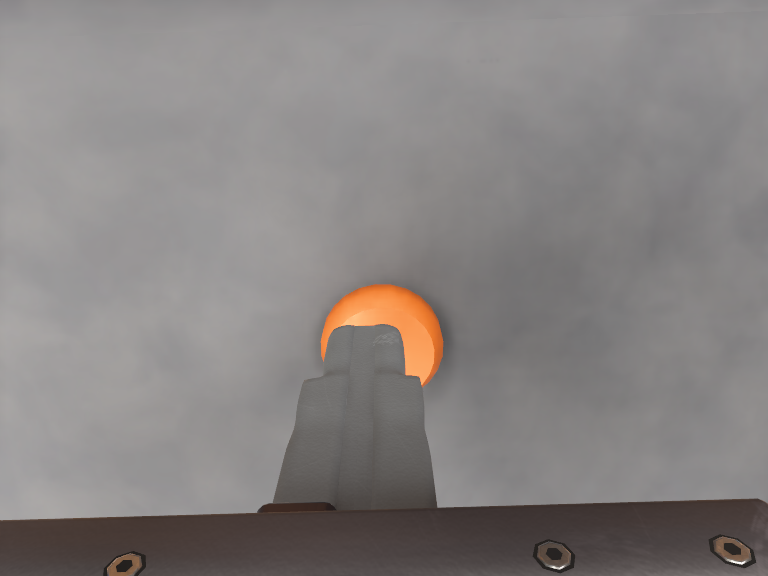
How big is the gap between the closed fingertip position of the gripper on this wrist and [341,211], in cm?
6.7

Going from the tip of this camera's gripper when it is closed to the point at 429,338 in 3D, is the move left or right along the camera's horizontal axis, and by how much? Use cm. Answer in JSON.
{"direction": "right", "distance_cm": 2.2}

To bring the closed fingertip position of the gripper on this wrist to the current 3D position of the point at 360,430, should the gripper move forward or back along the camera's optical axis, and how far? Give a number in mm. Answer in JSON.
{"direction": "back", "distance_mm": 50}

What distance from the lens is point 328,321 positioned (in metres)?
0.216

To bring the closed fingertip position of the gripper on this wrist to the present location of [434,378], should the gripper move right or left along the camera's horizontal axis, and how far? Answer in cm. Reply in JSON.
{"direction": "right", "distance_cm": 2.6}

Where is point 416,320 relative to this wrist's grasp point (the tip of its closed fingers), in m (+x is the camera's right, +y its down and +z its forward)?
(0.017, -0.007, 0.047)

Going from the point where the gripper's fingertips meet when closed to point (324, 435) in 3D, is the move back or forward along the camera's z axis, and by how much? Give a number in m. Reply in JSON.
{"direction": "back", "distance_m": 0.053}

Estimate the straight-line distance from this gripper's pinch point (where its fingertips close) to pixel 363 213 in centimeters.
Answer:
6.6

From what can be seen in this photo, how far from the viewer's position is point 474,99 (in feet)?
0.642

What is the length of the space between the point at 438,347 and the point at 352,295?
0.127ft

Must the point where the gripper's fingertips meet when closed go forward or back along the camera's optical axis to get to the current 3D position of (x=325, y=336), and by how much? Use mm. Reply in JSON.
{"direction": "forward", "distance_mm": 53}

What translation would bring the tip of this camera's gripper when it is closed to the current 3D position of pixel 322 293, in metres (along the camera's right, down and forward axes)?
(-0.019, -0.017, 0.058)

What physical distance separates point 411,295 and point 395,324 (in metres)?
0.014

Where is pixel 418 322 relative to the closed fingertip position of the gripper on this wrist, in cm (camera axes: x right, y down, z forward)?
(1.8, -0.7, 4.7)

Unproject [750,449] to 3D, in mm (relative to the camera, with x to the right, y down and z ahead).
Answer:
(161, 71, 248)

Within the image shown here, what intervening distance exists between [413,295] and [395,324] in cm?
1.5

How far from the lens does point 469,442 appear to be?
246 millimetres

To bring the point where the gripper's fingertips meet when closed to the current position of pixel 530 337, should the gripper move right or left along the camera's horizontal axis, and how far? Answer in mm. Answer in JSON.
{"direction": "right", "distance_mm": 64}

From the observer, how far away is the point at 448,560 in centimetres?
6.6

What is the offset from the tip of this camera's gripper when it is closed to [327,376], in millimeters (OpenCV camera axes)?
(-8, 1, -32)
